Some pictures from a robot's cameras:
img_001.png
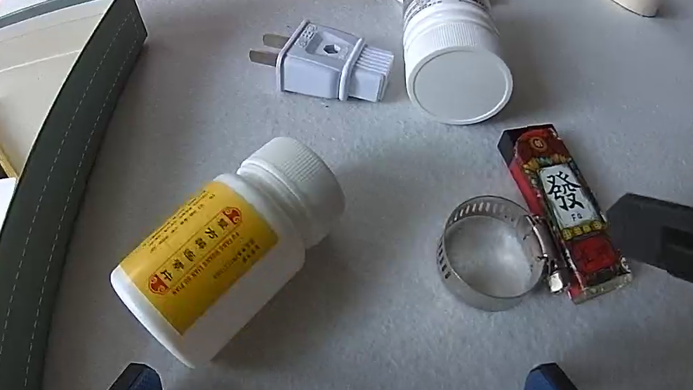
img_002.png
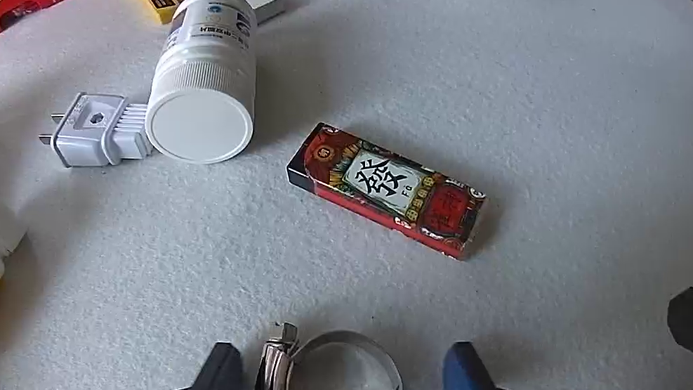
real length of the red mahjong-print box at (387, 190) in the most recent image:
6 cm
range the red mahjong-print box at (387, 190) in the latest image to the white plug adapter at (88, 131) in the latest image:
12 cm
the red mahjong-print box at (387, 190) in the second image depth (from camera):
14 cm
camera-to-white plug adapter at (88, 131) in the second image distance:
15 cm
